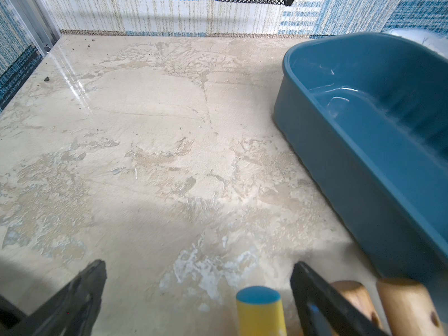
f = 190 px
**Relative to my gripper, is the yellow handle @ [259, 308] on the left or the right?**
Right

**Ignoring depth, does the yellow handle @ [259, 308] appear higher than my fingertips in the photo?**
No

